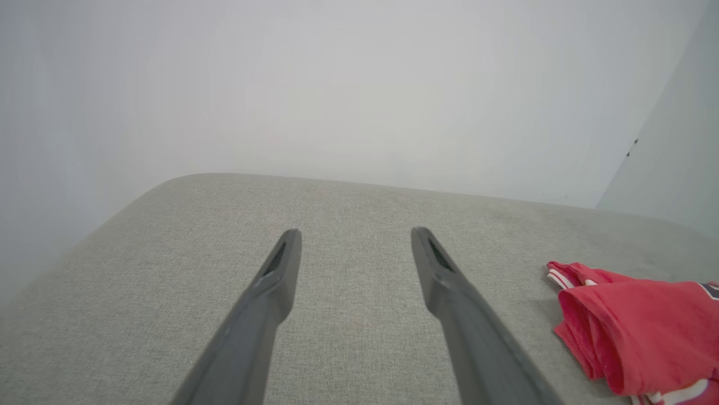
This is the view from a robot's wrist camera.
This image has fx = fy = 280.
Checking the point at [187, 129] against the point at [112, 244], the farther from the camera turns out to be the point at [187, 129].
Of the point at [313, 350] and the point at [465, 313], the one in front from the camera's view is the point at [465, 313].
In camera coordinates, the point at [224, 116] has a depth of 23.4 in.
